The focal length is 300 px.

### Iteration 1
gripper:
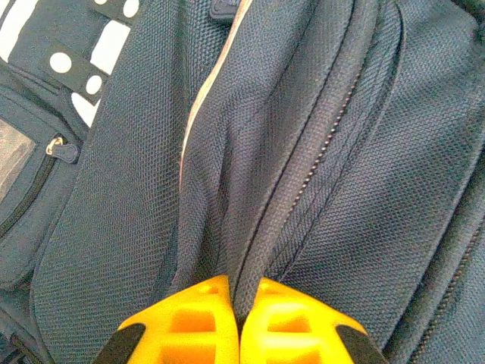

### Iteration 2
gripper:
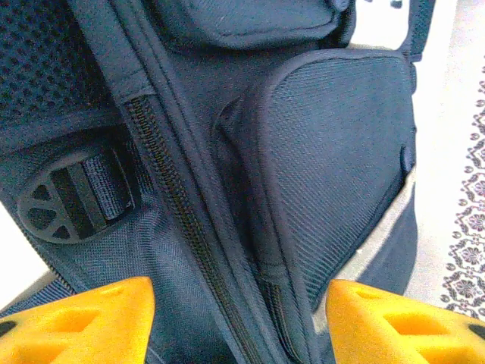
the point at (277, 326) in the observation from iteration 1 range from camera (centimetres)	7
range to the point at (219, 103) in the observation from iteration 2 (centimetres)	12
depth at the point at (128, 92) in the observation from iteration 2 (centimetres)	9
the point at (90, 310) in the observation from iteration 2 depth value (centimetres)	7
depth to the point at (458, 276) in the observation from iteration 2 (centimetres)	53
